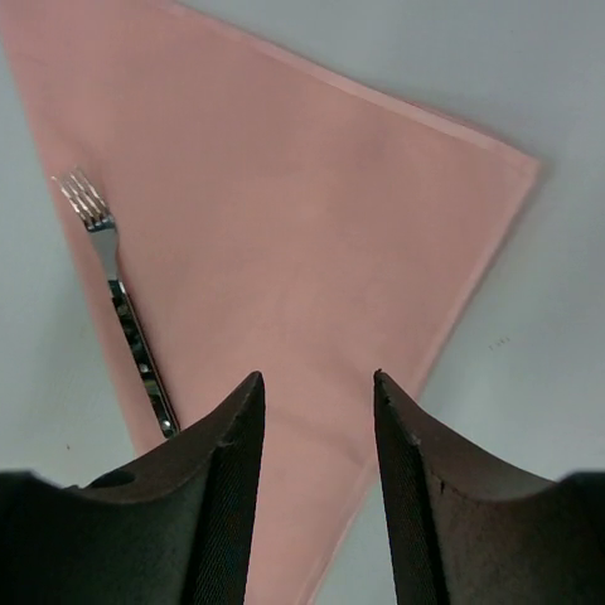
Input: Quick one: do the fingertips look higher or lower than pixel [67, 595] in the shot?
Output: In the shot, the fingertips appear higher than pixel [67, 595].
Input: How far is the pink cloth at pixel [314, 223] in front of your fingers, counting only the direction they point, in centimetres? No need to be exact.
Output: That'd be 19 centimetres.
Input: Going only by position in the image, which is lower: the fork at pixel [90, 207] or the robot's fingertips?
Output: In the image, the robot's fingertips appear lower than the fork at pixel [90, 207].
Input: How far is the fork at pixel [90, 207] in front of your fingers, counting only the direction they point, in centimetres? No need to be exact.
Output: That'd be 22 centimetres.
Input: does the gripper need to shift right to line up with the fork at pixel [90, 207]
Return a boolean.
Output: false
